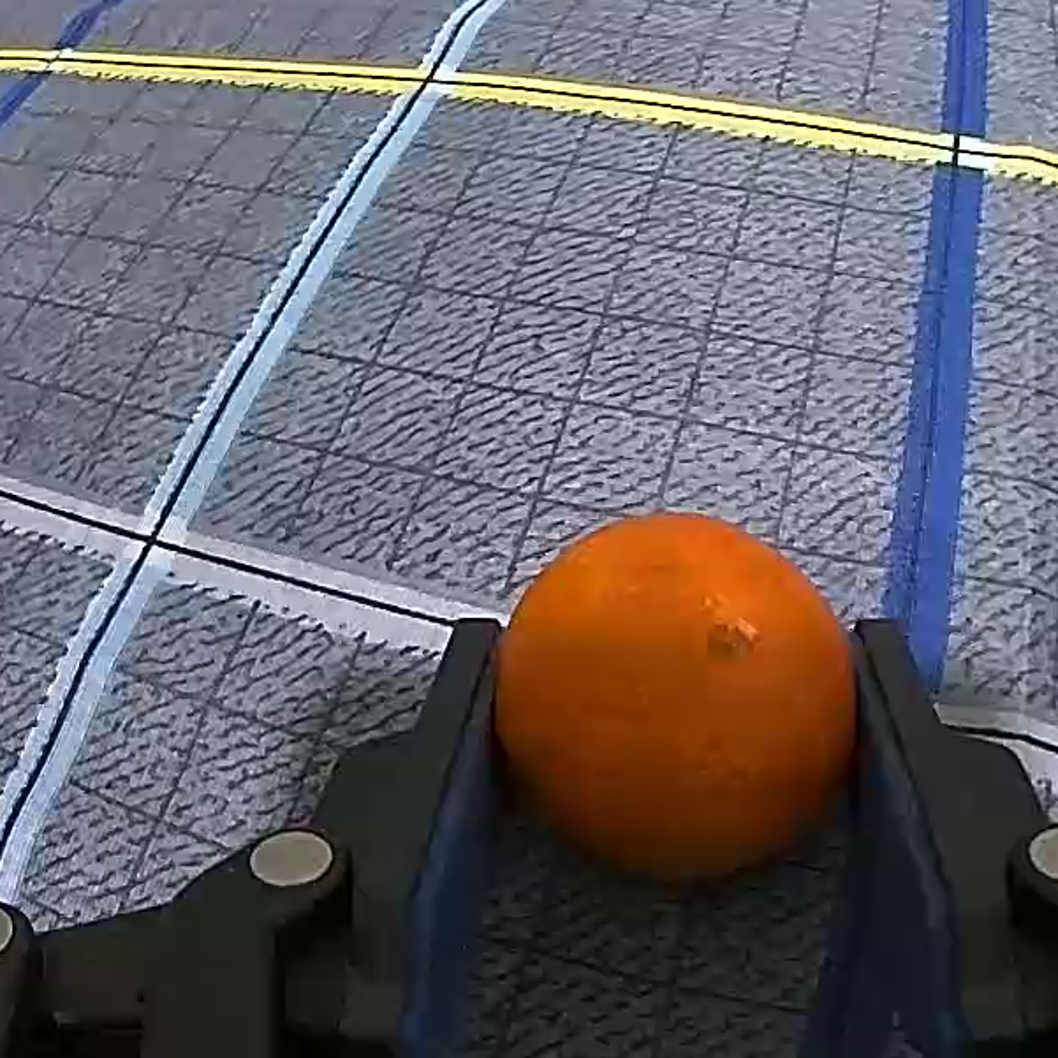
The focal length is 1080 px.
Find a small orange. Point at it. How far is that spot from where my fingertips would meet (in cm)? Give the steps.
Where the fingertips would meet: at (680, 673), depth ~ 12.9 cm
Small orange: at (675, 678), depth ~ 9.7 cm
Ahead = object depth - fingertip depth = 9.7 - 12.9 = -3.2 cm
Right of the fingertips ~ -0.1 cm
Down from the fingertips ~ -0.8 cm
Distance = sqrt(ahead**2 + right**2 + down**2) = sqrt((-3.2)**2 + (-0.1)**2 + (-0.8)**2) = 3.3 cm
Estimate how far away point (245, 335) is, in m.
0.165
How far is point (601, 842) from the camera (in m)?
0.100
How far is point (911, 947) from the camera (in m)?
0.078
